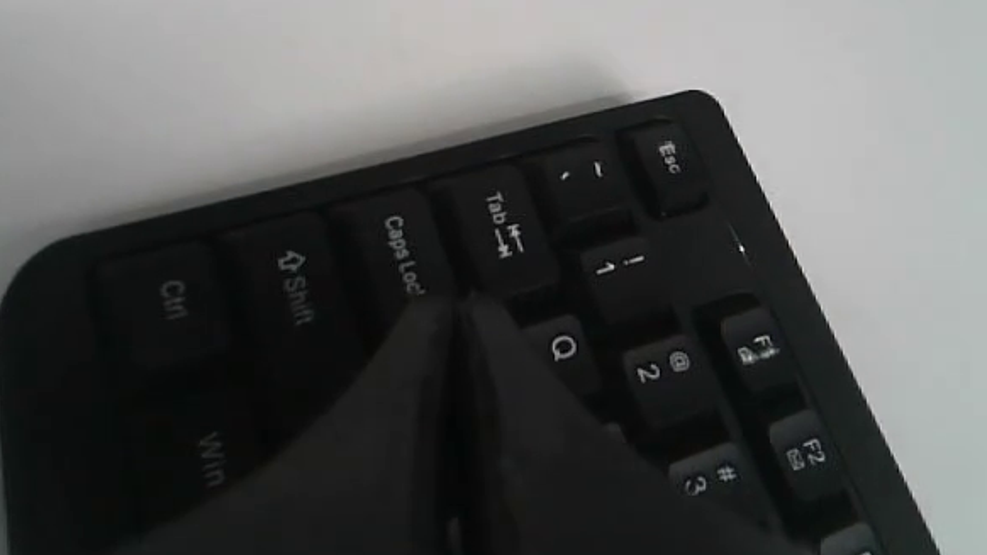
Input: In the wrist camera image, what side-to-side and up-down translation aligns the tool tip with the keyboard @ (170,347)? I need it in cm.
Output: Before approaching the keyboard, the arm must first move 4.4 centimeters left and 0.1 centimeters up.
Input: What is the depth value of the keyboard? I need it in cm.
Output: The camera sees the keyboard at a depth of 13.1 centimeters.
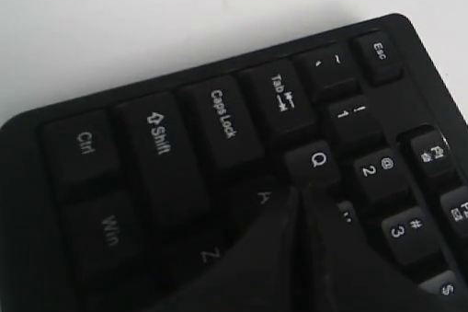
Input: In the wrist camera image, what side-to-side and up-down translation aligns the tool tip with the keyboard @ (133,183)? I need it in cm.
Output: Before approaching the keyboard, the arm must first move 4.5 centimeters left and 1.3 centimeters up.
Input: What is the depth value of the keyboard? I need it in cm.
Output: The camera sees the keyboard at a depth of 12.4 centimeters.
